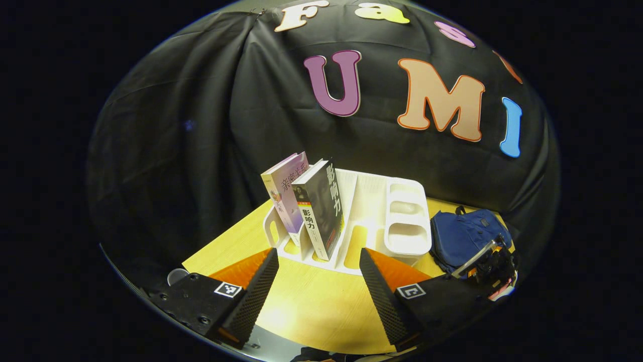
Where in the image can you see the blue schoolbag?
[464,236]

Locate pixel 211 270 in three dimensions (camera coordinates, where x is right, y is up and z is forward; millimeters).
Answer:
(-294, -262, 294)

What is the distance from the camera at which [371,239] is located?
432 millimetres

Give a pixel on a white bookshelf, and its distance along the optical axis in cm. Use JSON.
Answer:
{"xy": [374, 211], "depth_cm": 47.6}

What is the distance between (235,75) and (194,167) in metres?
0.524

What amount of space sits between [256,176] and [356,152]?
50.7 centimetres

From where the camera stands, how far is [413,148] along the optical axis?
510 millimetres

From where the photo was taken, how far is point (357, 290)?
277 mm

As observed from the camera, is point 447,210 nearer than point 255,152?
Yes

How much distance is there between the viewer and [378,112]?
48.0 cm

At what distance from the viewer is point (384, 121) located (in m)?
0.494

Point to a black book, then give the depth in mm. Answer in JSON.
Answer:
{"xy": [321, 211], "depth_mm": 324}

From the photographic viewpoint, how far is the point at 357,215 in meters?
0.502

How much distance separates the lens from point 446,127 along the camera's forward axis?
390 millimetres

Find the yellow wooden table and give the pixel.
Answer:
(311,306)

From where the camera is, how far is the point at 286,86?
0.540 meters

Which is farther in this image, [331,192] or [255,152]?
[255,152]

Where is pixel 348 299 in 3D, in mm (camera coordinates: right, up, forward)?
(58, -282, 257)

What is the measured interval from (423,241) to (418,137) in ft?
1.357

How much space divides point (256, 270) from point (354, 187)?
334 millimetres

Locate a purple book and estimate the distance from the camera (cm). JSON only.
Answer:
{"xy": [282, 196], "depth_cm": 33.0}
